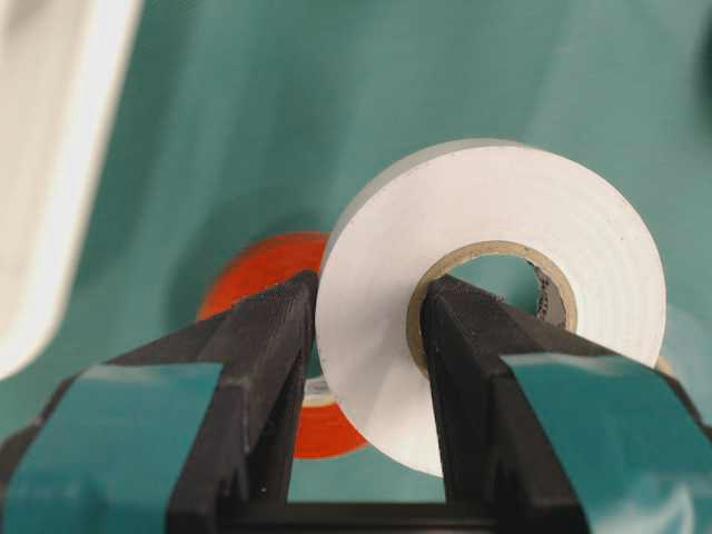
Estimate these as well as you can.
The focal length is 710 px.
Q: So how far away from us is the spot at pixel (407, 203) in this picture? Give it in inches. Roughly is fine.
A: 5 in
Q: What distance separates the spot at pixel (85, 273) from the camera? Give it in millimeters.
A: 232 mm
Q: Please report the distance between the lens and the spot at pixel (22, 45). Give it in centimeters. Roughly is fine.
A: 21 cm
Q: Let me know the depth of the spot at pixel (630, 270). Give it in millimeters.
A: 136 mm
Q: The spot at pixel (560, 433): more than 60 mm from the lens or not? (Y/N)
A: Y
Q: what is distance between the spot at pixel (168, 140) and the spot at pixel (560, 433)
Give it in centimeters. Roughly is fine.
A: 18 cm
